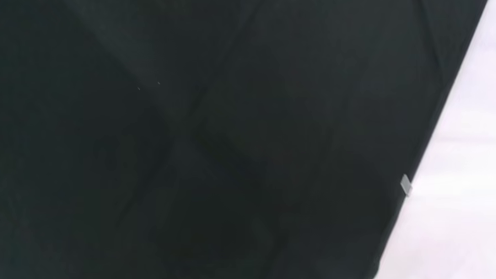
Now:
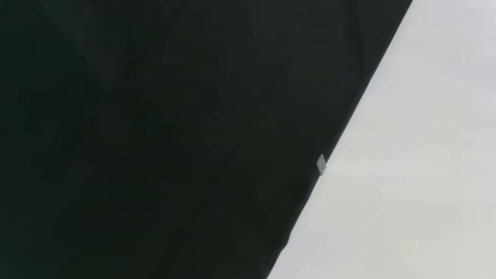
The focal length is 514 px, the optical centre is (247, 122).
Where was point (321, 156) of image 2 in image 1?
[405, 176]
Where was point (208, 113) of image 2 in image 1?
[280, 140]
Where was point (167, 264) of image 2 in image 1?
out of view
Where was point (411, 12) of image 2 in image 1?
[486, 16]
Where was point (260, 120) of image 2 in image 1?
[335, 143]
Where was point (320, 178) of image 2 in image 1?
[406, 199]
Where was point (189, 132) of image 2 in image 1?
[262, 161]
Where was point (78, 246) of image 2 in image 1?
out of view
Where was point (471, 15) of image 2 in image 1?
out of view
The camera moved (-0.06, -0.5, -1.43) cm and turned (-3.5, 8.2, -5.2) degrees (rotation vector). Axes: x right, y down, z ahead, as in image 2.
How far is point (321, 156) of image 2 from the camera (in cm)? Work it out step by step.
In image 1: (405, 176)
Lens distortion: small
With the camera's turn undone = (405, 176) rotated by (3.5, -8.2, 5.2) degrees = (323, 153)
Parallax in y = 153 - 156 = -3 px, too small to triangulate
Depth by eye ≈ 82.5 cm
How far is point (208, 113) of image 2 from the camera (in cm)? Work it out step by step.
In image 1: (280, 140)
Lens distortion: small
With the camera's turn undone = (280, 140) rotated by (3.5, -8.2, 5.2) degrees = (206, 108)
Parallax in y = 108 - 113 = -5 px, too small to triangulate
Depth by eye ≈ 55.2 cm
